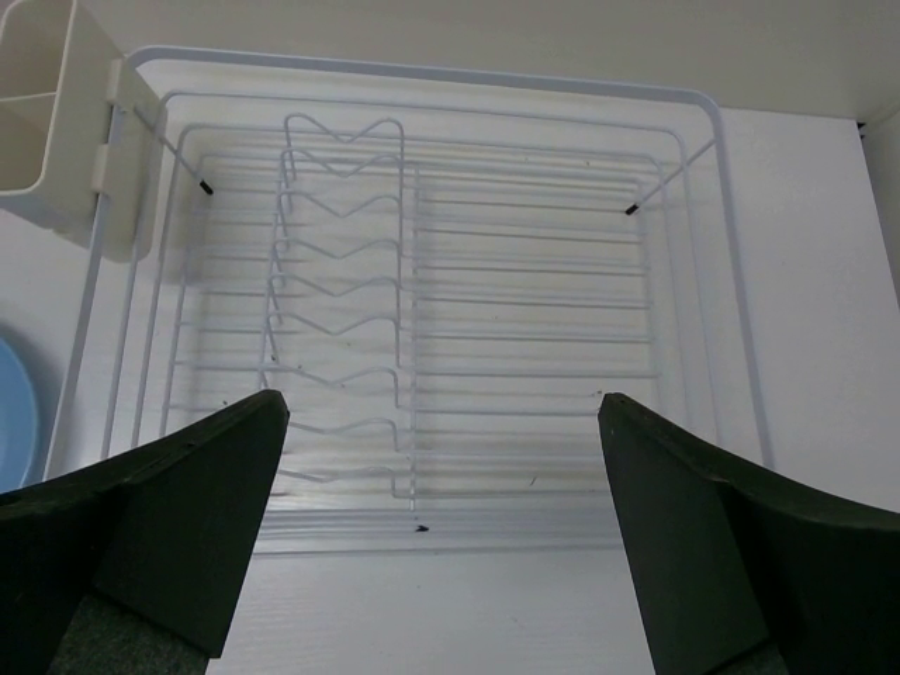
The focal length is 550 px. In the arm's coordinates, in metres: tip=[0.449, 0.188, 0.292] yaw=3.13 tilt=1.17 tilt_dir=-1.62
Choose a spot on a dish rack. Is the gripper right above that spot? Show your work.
Dish rack: pixel (445, 256)
Going straight down, the gripper lands at: (421, 468)
Offset right in the picture: about 0.014 m
Offset up in the picture: about 0.169 m
Picture right, in the arm's axes = (cos(yaw), sin(yaw)) = (cos(3.13), sin(3.13)) = (-1.000, 0.012)
Picture up, in the arm's axes = (-sin(yaw), cos(yaw)) = (-0.012, -1.000)
Move = offset right * picture right + offset up * picture up = 0.014 * (-1.000, 0.012) + 0.169 * (-0.012, -1.000) = (-0.016, -0.169) m
Target = tip + move = (0.449, 0.188) + (-0.016, -0.169) = (0.433, 0.019) m
Length of the move = sqrt((-0.016)^2 + (-0.169)^2) = 0.170 m
Lined up (within 0.02 m)? 0.170 >= 0.02, so no
